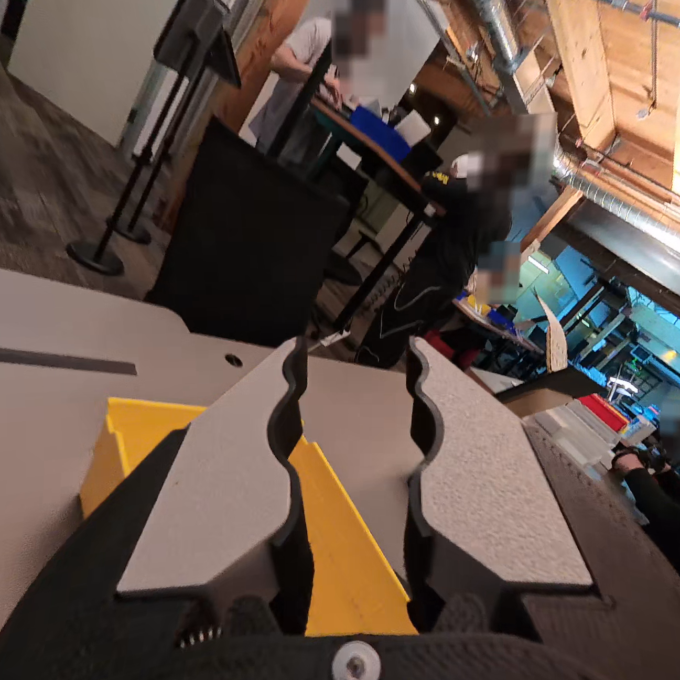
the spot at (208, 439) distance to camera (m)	0.1
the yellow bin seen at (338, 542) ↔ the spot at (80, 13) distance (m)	4.5
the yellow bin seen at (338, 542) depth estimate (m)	0.4
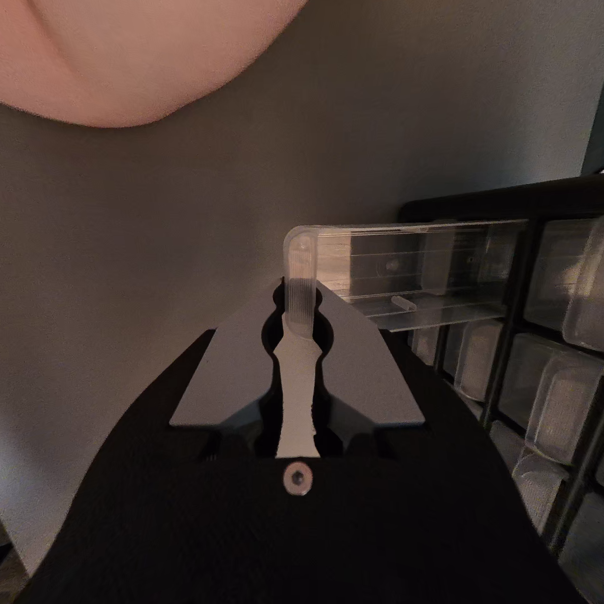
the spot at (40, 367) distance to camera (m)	0.2
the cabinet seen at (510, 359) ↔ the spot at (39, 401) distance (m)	0.3
